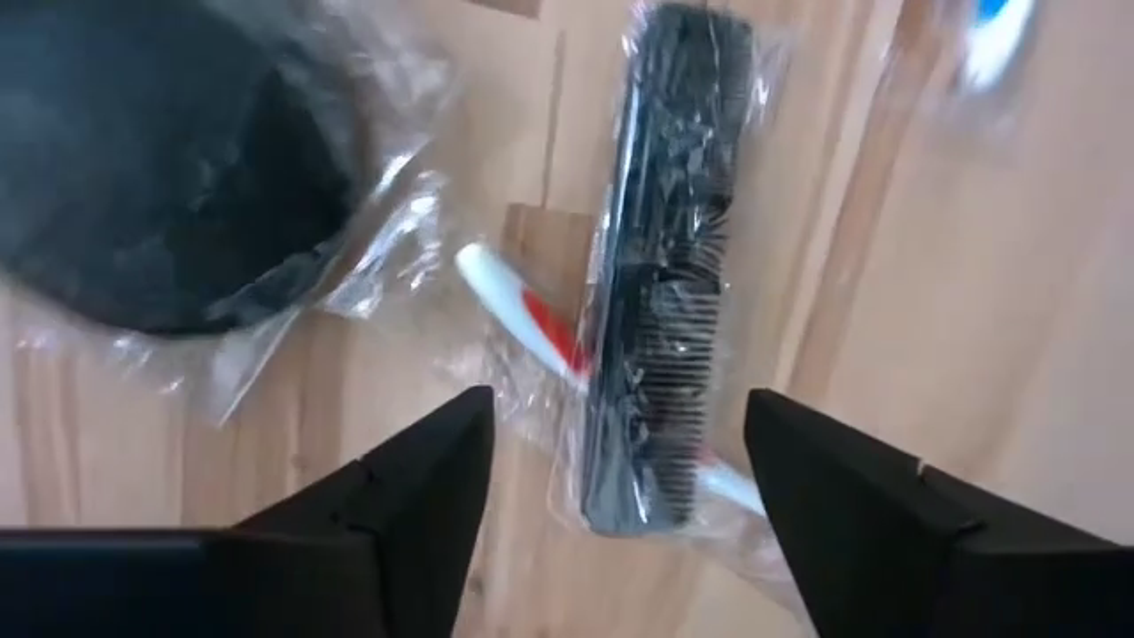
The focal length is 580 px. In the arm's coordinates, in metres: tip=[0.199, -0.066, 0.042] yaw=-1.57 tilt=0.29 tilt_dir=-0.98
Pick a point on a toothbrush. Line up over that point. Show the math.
Toothbrush: pixel (521, 319)
Spot straight below the gripper: (585, 381)
Offset right in the image ≈ -0.015 m
Offset up in the image ≈ 0.015 m
Image right, in the arm's axes = (cos(yaw), sin(yaw)) = (cos(-1.57), sin(-1.57)) = (0.001, -1.000)
Image up, in the arm's axes = (-sin(yaw), cos(yaw)) = (1.000, 0.001)
Move = offset right · image right + offset up · image up = -0.015 · (0.001, -1.000) + 0.015 · (1.000, 0.001) = (0.015, 0.015) m
Goal = tip + move = (0.199, -0.066) + (0.015, 0.015) = (0.214, -0.051) m
Distance to move = √(0.015² + 0.015²) = 0.021 m
Lined up before the move (within 0.02 m)? 0.021 ≥ 0.02, so no
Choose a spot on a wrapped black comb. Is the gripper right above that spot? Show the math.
Wrapped black comb: pixel (656, 284)
Spot straight below the gripper: (585, 381)
Offset right in the image ≈ 0.016 m
Offset up in the image ≈ 0.023 m
Image right, in the arm's axes = (cos(yaw), sin(yaw)) = (cos(-1.57), sin(-1.57)) = (0.001, -1.000)
Image up, in the arm's axes = (-sin(yaw), cos(yaw)) = (1.000, 0.001)
Move = offset right · image right + offset up · image up = 0.016 · (0.001, -1.000) + 0.023 · (1.000, 0.001) = (0.023, -0.016) m
Goal = tip + move = (0.199, -0.066) + (0.023, -0.016) = (0.222, -0.082) m
Distance to move = √(0.023² + (-0.016)²) = 0.028 m
Lined up (within 0.02 m)? 0.028 ≥ 0.02, so no
